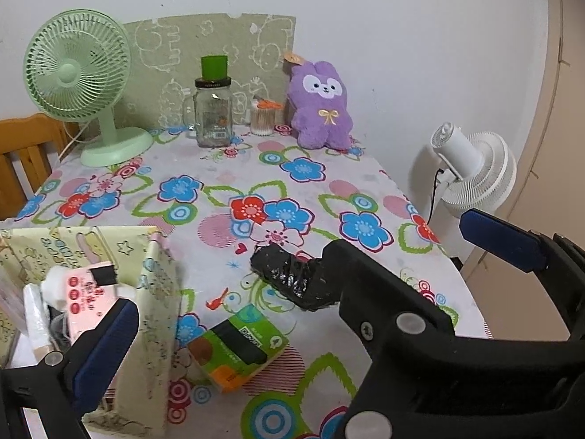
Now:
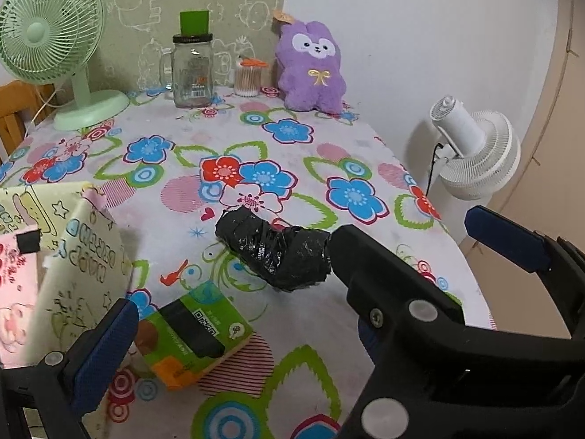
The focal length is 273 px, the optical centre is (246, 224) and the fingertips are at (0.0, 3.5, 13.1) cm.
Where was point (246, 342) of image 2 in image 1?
[281, 352]
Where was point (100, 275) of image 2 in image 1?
[166, 302]
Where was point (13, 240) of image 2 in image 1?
[88, 273]
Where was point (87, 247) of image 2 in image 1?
[159, 280]
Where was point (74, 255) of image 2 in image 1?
[152, 286]
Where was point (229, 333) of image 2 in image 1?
[270, 344]
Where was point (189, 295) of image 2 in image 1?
[235, 316]
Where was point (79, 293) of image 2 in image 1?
[156, 317]
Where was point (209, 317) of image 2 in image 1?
[253, 332]
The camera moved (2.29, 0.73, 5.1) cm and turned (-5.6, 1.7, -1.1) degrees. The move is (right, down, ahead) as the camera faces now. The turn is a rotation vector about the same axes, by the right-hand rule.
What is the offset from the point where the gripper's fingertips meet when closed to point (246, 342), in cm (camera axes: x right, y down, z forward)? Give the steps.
In image 1: (281, 352)
Lens distortion: too large to triangulate
Depth ≈ 17.6 cm
Right of the camera ≈ 0.0 cm
Down from the camera ≈ 8.1 cm
From the fingertips = (right, down, depth) - fingertips = (0.0, 8.1, 17.6) - (0.0, 3.5, 13.1) = (0.0, 4.6, 4.5) cm
Between the fingers? no
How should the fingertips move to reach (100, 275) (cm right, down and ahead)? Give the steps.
In image 1: (166, 302)
Lens distortion: too large to triangulate
Depth ≈ 15.5 cm
Right of the camera ≈ -9.3 cm
Down from the camera ≈ 3.3 cm
From the fingertips = (right, down, depth) - fingertips = (-9.3, 3.3, 15.5) - (0.0, 3.5, 13.1) = (-9.3, -0.2, 2.4) cm
Between the fingers? no
